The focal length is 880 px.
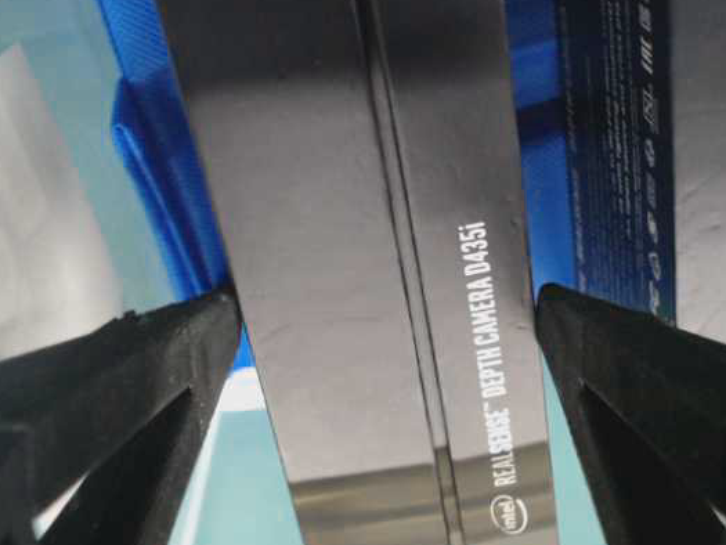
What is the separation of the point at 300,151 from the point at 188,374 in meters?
0.04

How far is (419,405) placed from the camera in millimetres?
169

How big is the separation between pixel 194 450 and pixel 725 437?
0.09m

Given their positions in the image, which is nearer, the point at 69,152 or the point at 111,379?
the point at 111,379

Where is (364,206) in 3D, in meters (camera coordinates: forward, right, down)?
(0.149, 0.000, -0.011)

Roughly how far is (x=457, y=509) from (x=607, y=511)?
5.9cm

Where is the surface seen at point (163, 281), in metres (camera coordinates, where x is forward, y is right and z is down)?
(0.223, -0.050, 0.002)

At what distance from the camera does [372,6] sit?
0.13 m

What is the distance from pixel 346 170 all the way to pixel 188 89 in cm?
2.8

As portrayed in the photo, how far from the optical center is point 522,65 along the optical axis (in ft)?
0.74

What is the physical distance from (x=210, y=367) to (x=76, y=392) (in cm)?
4.8

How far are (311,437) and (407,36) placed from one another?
7.9 centimetres

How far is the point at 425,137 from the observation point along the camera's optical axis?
0.14 meters

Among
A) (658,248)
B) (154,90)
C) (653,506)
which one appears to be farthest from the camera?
(154,90)

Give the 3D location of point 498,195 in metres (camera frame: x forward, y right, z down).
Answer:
(0.149, 0.023, -0.013)

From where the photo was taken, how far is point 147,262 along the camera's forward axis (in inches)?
8.38

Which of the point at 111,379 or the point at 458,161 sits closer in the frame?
the point at 111,379

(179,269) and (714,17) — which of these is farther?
(179,269)

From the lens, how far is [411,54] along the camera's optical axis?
0.14m

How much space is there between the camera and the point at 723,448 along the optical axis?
0.09m

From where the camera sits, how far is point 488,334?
163mm

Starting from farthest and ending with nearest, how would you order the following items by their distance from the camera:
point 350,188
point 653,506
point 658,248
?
point 658,248 > point 350,188 > point 653,506

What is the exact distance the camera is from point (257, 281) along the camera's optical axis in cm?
15.5
